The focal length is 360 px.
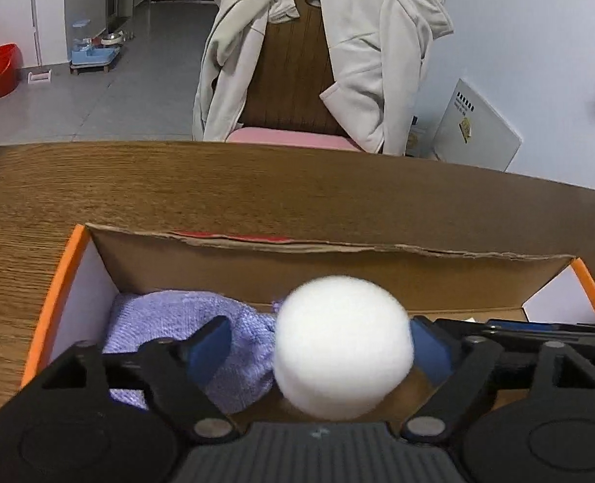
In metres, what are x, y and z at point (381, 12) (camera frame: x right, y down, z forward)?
(0.179, -0.507, 0.678)

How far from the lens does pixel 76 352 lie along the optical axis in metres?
0.086

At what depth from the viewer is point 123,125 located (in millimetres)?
1612

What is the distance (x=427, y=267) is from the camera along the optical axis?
0.208m

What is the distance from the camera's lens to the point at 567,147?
72.2 cm

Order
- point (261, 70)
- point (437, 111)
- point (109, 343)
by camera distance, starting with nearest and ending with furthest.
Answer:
point (109, 343) < point (261, 70) < point (437, 111)

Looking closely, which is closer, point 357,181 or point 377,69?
point 357,181

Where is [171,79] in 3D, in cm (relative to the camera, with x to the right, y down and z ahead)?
(-78.9, -99.2, 200.1)

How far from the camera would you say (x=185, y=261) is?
0.623ft

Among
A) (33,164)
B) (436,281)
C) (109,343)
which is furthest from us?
(33,164)

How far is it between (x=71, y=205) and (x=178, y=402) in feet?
0.856

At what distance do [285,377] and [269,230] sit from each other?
6.28 inches

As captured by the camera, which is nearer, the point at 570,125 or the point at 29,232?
the point at 29,232

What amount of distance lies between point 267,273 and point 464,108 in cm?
122.5

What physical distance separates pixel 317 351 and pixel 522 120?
1.072 metres

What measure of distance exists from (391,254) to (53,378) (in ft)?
0.562

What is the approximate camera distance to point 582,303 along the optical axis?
20.0 cm

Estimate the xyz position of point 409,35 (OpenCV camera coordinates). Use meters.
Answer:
(0.244, -0.461, 0.693)

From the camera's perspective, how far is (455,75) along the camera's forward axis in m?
1.202

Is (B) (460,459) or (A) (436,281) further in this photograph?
(A) (436,281)

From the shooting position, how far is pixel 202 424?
0.063 m

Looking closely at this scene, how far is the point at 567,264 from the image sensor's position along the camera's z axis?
0.217m

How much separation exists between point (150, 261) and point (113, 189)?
0.133 metres
